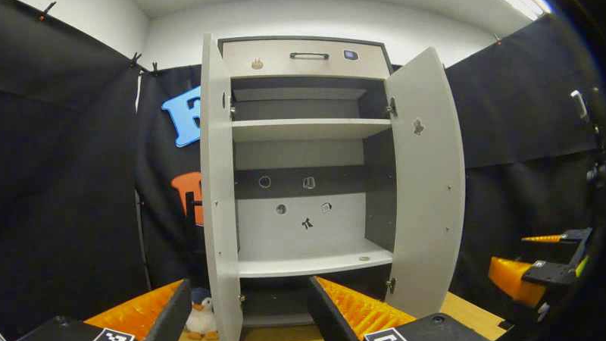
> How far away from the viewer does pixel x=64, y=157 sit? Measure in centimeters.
Roughly 56.7 centimeters from the viewpoint.
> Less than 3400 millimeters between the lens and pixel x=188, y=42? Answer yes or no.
yes
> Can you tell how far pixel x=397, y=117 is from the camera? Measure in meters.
About 0.646 meters.
